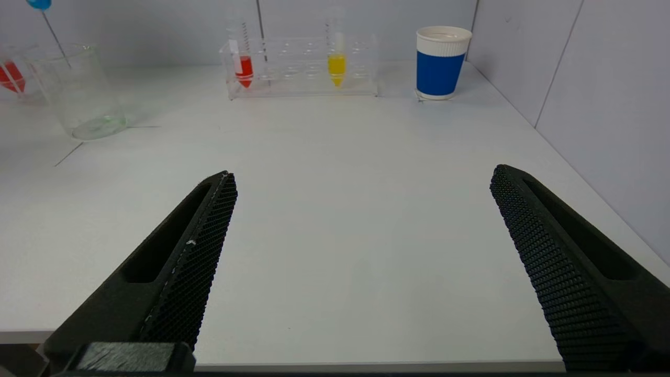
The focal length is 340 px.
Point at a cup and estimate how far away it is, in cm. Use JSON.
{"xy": [443, 41], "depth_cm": 45.9}
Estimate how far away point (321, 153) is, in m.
0.41
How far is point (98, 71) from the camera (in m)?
0.42
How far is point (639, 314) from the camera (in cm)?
6.7
